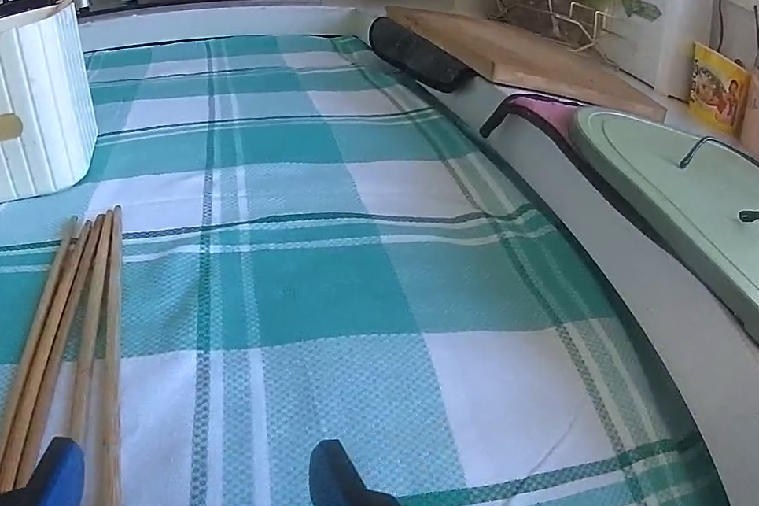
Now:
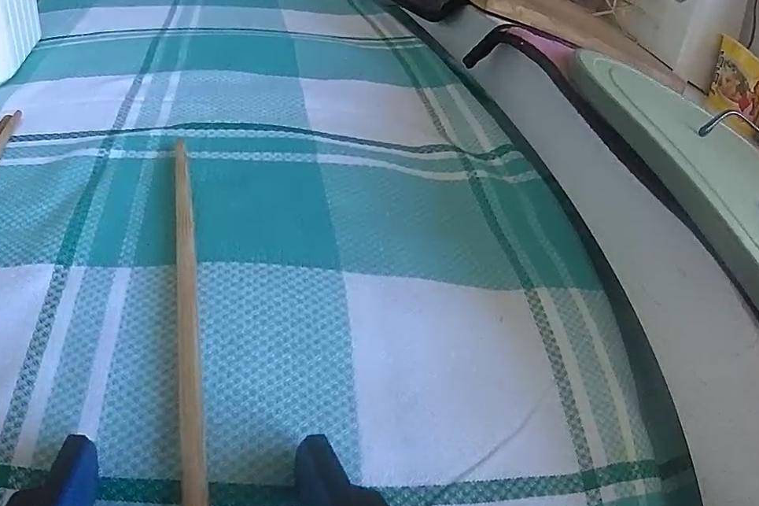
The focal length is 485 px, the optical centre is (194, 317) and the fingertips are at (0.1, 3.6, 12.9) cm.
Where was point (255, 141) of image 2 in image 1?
[327, 229]
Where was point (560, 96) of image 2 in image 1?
[565, 159]
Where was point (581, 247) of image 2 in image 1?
[594, 282]
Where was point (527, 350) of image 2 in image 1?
[564, 373]
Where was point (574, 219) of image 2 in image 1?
[585, 259]
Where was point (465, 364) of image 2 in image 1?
[521, 391]
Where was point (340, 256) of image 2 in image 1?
[417, 320]
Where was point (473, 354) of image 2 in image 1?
[526, 383]
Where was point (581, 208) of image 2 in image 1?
[590, 250]
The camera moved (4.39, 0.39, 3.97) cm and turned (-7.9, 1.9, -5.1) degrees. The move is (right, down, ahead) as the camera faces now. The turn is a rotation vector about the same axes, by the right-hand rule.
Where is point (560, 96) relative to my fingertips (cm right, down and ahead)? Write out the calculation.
Same point in image 1: (565, 159)
Lens distortion: too large to triangulate
Depth ≈ 16.1 cm
Right of the camera ≈ 17.3 cm
Down from the camera ≈ -10.4 cm
From the fingertips = (right, down, depth) - fingertips = (17.3, -10.4, 16.1) - (0.1, 3.6, 12.9) = (17.2, -14.0, 3.2) cm
Between the fingers? no
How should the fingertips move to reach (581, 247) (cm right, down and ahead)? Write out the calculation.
Same point in image 1: (594, 282)
Lens distortion: too large to triangulate
Depth ≈ 16.3 cm
Right of the camera ≈ 17.3 cm
Down from the camera ≈ -3.1 cm
From the fingertips = (right, down, depth) - fingertips = (17.3, -3.1, 16.3) - (0.1, 3.6, 12.9) = (17.2, -6.7, 3.4) cm
Between the fingers? no
